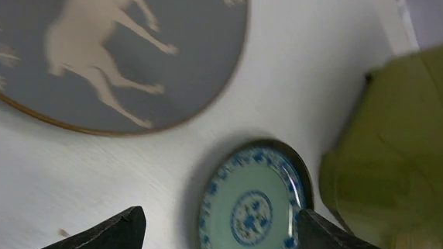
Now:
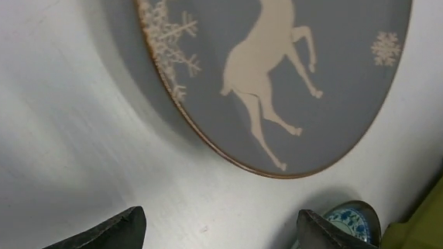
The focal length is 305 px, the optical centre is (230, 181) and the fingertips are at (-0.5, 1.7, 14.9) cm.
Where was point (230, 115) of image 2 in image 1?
[70, 91]
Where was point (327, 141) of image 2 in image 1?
[194, 90]
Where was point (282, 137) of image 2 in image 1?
[142, 98]
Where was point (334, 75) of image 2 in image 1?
[183, 27]
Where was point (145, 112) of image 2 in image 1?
out of view
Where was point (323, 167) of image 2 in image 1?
[191, 115]
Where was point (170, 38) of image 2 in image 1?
out of view
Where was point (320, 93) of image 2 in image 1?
[173, 48]
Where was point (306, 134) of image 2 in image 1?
[170, 89]
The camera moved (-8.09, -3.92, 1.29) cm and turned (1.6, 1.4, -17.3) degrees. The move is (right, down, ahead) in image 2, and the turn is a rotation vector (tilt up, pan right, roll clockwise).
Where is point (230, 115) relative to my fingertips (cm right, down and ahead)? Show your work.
Match in image 1: (70, 91)
Lens distortion: small
Without the rotation = (70, 91) rotated by (-1.6, -1.4, 17.3) degrees = (95, 55)
Shift in x = 95 - 230 = -135 px
Pixels from centre = 95 - 230 = -135 px
Depth = (focal length × move right - pixels from centre × move ahead) / shift = (305 × (-8.09) - (-135) × 1.29) / (-135) = (-2467.45 - (-174.15)) / (-135) = -2293.3 / (-135) = 17.0 cm
Right of the camera = (x - centre x) × depth / focal length = (230 - 230) × 17.0 / 305 = 0.0 cm
Down from the camera = (y - centre y) × depth / focal length = (115 - 181) × 17.0 / 305 = -3.7 cm
Offset = (right, down, depth) - fingertips = (0.0, -3.7, 17.0) - (-0.5, 1.7, 14.9) = (0.5, -5.4, 2.1) cm
Is that point where the fingertips would close? no
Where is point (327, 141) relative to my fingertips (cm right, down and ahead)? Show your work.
Match in image 1: (194, 90)
Lens distortion: small
Without the rotation = (194, 90) rotated by (-1.6, -1.4, 17.3) degrees = (214, 91)
Shift in x = 214 - 327 = -113 px
Pixels from centre = 214 - 230 = -16 px
Depth = (focal length × move right - pixels from centre × move ahead) / shift = (305 × (-8.09) - (-16) × 1.29) / (-113) = (-2467.45 - (-20.64)) / (-113) = -2446.81 / (-113) = 21.7 cm
Right of the camera = (x - centre x) × depth / focal length = (327 - 230) × 21.7 / 305 = 6.9 cm
Down from the camera = (y - centre y) × depth / focal length = (141 - 181) × 21.7 / 305 = -2.8 cm
Offset = (right, down, depth) - fingertips = (6.9, -2.8, 21.7) - (-0.5, 1.7, 14.9) = (7.4, -4.5, 6.8) cm
Is that point where the fingertips would close? no
